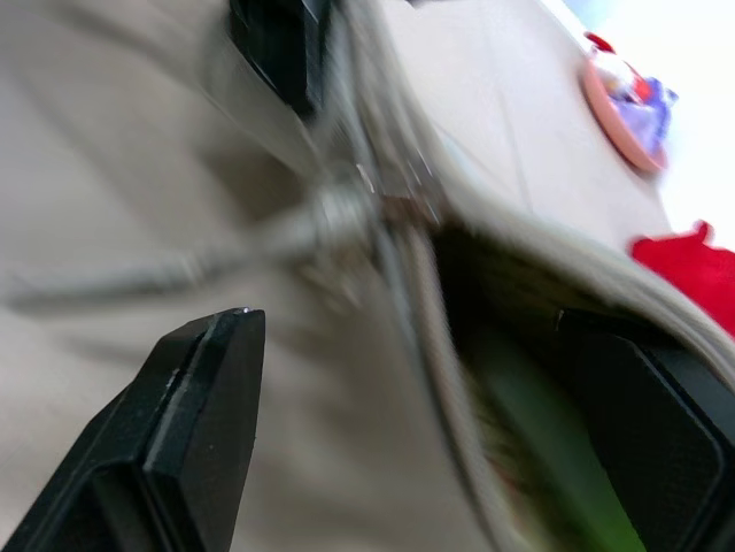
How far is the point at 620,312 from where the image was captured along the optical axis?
0.261ft

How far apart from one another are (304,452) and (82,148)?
119mm

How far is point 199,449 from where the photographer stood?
60 millimetres

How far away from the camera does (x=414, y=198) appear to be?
3.50 inches

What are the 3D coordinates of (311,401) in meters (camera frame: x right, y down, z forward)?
(-0.017, 0.042, 0.149)

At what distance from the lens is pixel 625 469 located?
0.246 feet

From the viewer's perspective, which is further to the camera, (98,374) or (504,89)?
(504,89)

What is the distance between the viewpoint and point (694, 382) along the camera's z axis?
6.6 cm

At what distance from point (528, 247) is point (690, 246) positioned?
488 millimetres

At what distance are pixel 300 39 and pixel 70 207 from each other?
0.275 feet

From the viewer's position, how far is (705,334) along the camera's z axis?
0.234ft

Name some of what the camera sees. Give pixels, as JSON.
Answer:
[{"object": "lime-green highlighter", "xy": [550, 461]}]

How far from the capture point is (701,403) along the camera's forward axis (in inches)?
2.45

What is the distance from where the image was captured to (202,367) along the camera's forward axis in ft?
0.224

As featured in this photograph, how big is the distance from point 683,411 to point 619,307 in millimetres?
21

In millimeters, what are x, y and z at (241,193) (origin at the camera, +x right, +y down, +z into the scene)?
(-45, -30, 168)

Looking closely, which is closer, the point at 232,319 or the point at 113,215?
the point at 232,319

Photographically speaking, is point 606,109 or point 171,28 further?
point 606,109
